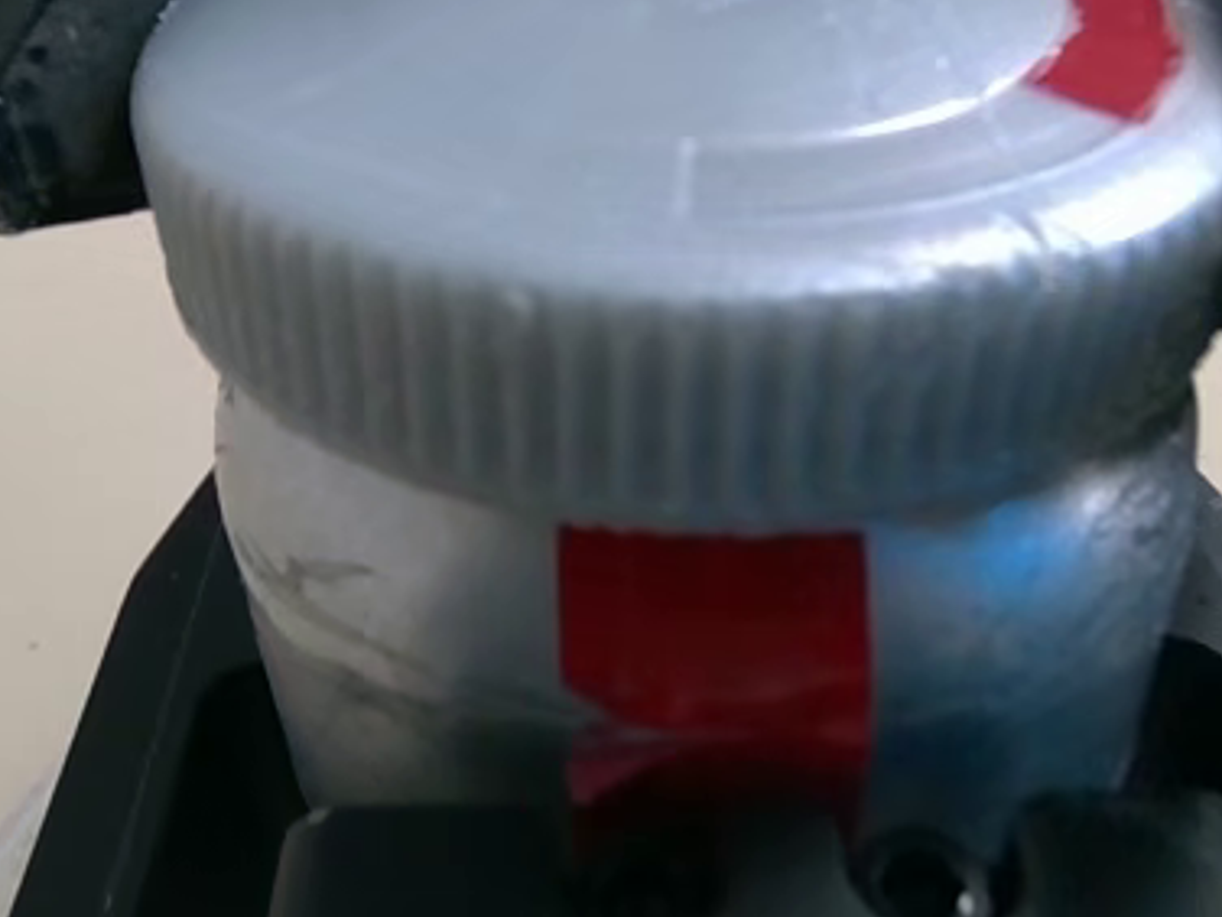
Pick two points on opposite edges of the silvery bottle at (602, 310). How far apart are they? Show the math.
Physical size ≈ 5.3 cm
Edge pixels: (169, 276), (1199, 357)
Size in the image = √((1199 − 169)² + (357 − 276)²) = 1033 px
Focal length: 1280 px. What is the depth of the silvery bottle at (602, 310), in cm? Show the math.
Depth = focal length × physical size ÷ size in the image = 1280 × 5.3 ÷ 1033 = 6.6 cm
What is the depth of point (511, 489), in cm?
6.1
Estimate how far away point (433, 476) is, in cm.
6.3
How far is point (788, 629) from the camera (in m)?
0.06
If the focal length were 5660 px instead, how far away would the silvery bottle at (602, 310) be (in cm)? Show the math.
Depth = focal length × physical size ÷ size in the image = 5660 × 5.3 ÷ 1033 = 29.0 cm
